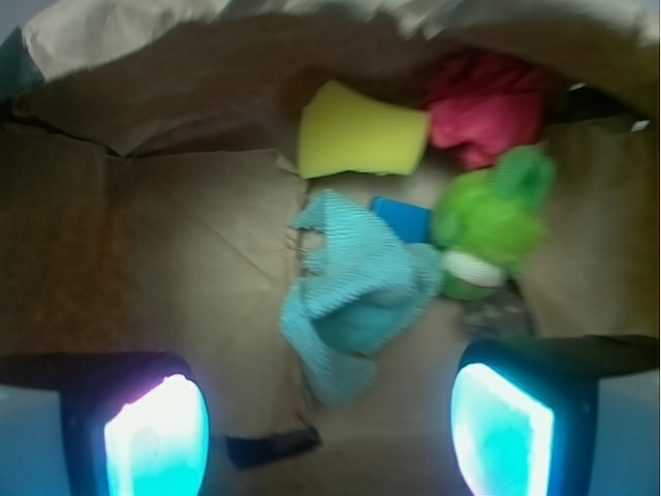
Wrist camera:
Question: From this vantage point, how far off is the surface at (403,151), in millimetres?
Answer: About 128 millimetres.

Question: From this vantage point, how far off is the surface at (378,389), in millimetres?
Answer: About 171 millimetres.

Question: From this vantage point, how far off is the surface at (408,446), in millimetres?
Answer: About 169 millimetres.

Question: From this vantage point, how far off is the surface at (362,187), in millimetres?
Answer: About 170 millimetres.

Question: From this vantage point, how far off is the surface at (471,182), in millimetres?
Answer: About 124 millimetres.

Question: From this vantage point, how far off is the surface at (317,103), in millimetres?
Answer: About 139 millimetres.

